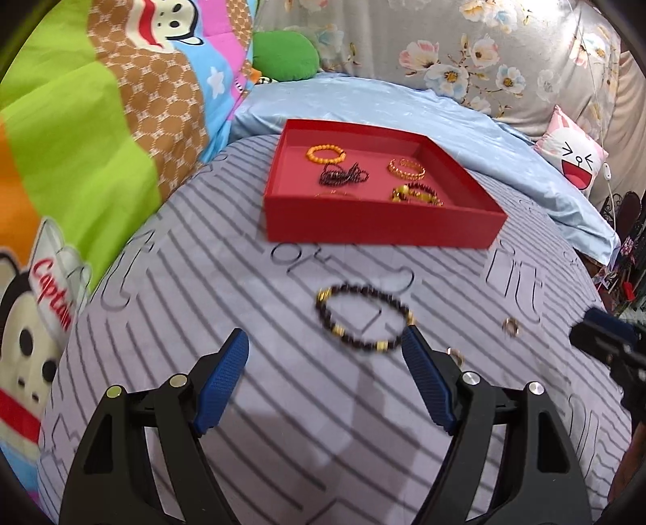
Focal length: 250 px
[request] Length of the straight line joining the spot at 379,337 and the bed at 202,283, in centimeters? Return JSON.
[reply] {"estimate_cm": 13.6}
[request] Tell me the distance from the viewpoint to the bed at 202,283. In centimeters, please. Return JSON.
[reply] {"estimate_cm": 17.5}
[request] When you look at this photo, can you tell me which of the two, the spot at 334,240 or the spot at 379,337, is positioned farther away from the camera that took it? Return JSON.
[reply] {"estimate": "spot at 334,240"}
[request] depth from camera for the spot at 144,240
In centimeters, please. Return JSON.
[reply] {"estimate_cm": 19.7}
[request] Looking at this photo, is the spot at 462,186 or the spot at 413,282 farther from where the picture was taken? Return JSON.
[reply] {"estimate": "spot at 462,186"}
[request] Check whether the distance from the camera to the spot at 118,315 exceeds 10 centimetres. Return JSON.
[reply] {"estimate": true}
[request] So how far is the spot at 334,240 from the spot at 144,240, in centimeters? Return JSON.
[reply] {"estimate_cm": 18.5}
[request] what is distance between the spot at 462,186 and the spot at 413,282
In centimeters, please. Return JSON.
[reply] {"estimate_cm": 17.3}
